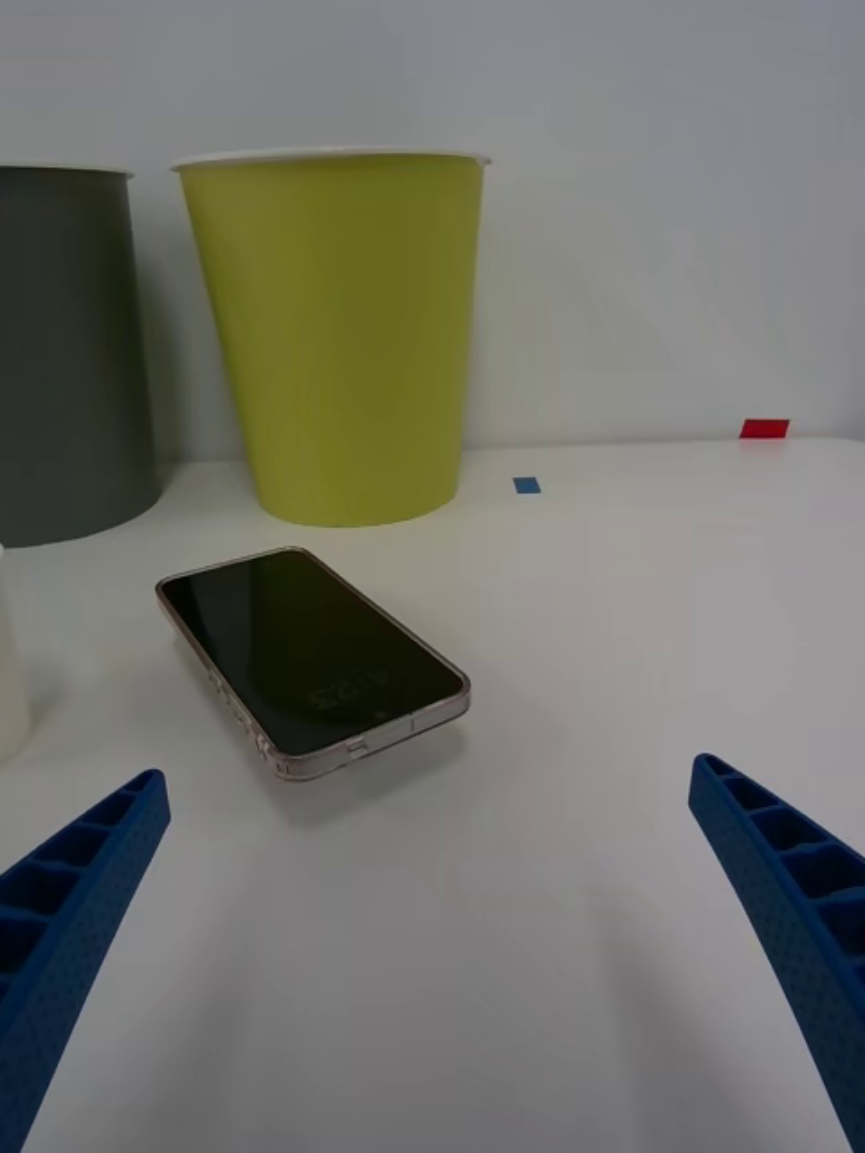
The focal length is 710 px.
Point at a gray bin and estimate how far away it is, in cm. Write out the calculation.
Position in the image: (76, 435)
Endpoints: (79, 170), (79, 535)
Size in the image = 535 - 170 = 365 px
True size ~ 23.0 cm
Depth = focal length * true size / size in the image = 710 * 23.0 / 365 = 44.7 cm
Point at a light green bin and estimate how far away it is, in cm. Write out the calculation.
Position in the image: (343, 317)
Endpoints: (330, 150), (330, 525)
Size in the image = 525 - 150 = 375 px
True size ~ 22.9 cm
Depth = focal length * true size / size in the image = 710 * 22.9 / 375 = 43.4 cm
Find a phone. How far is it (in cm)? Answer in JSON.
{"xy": [310, 671], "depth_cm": 27.3}
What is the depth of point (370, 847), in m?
0.246
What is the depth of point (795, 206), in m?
0.573
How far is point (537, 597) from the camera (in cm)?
40.3
